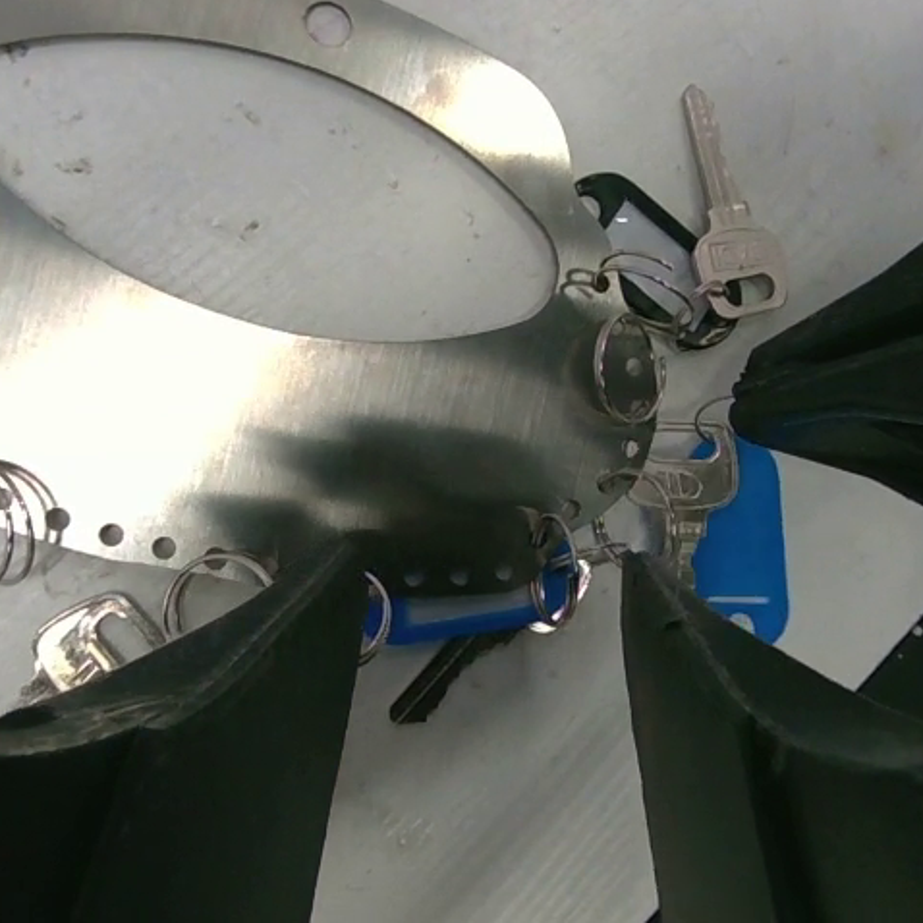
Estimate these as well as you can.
<question>The black-tagged key at pixel x=464, y=651 sideways from the fingers: how far? Tell me briefly.</question>
<answer>Roughly 0.6 cm left.</answer>
<question>How far off is the black-tagged key at pixel x=464, y=651 from whoever took this picture? Tell me briefly.</question>
<answer>Looks like 17.7 cm.</answer>
